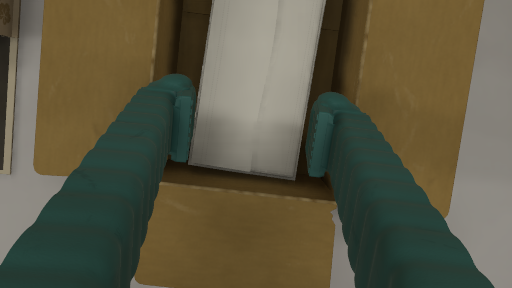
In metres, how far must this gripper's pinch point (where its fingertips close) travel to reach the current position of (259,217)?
0.08

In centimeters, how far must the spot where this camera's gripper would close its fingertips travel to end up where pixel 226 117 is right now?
10.3

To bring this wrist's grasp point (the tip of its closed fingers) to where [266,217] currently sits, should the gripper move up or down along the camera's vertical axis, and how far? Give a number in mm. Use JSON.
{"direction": "down", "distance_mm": 65}

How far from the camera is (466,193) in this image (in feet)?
1.54

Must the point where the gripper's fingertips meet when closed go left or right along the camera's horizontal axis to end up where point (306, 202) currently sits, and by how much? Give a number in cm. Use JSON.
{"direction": "right", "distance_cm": 3.9}

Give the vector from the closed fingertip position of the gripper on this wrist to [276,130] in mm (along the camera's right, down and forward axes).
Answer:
(20, 1, 103)

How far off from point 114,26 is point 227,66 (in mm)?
103

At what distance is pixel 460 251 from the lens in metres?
0.12

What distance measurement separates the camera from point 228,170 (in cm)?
41.0

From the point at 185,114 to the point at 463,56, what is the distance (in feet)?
0.61

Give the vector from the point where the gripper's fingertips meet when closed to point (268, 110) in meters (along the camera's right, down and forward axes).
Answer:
(0.013, -0.015, 0.101)

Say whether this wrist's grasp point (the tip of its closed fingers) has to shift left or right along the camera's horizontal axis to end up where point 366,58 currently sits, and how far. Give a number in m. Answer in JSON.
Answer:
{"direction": "right", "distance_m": 0.079}

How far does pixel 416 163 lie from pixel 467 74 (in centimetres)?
6.6

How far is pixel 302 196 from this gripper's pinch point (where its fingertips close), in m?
0.09

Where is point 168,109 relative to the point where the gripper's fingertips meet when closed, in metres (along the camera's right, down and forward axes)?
(-0.042, -0.005, -0.050)

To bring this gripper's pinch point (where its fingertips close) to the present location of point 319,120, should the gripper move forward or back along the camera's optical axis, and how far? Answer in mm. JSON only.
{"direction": "back", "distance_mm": 34}

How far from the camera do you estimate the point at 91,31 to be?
0.32 m

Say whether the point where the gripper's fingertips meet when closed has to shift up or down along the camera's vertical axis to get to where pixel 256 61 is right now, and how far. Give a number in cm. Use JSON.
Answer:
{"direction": "up", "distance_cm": 5.4}

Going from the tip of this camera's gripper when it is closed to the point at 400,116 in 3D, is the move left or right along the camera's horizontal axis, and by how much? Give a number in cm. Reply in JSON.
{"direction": "right", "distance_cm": 10.1}

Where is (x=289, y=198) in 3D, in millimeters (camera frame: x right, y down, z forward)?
(24, 39, 355)
